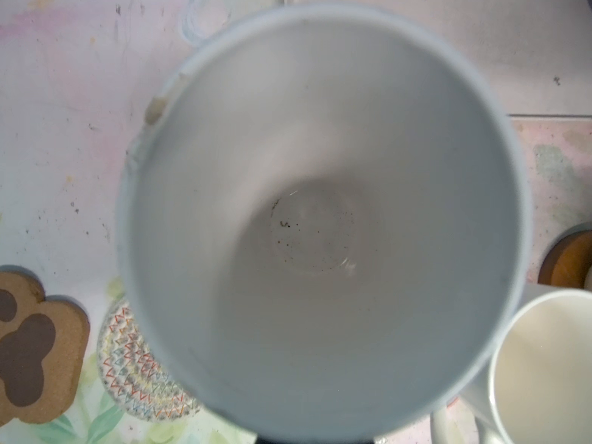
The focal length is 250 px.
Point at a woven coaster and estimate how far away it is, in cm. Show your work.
Location: (134, 367)
Edge pixels: (102, 324), (169, 421)
Span in pixels = √((169 − 102)² + (421 − 324)²) = 118 px
Physical span ≈ 9.1 cm
Depth = focal length × physical span ÷ span in pixels = 250 × 9.1 ÷ 118 = 19.3 cm
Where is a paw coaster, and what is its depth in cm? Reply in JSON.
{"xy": [16, 352], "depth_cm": 20.1}
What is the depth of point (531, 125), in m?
0.238
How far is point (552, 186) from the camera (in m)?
0.238
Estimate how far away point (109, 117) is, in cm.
21.7
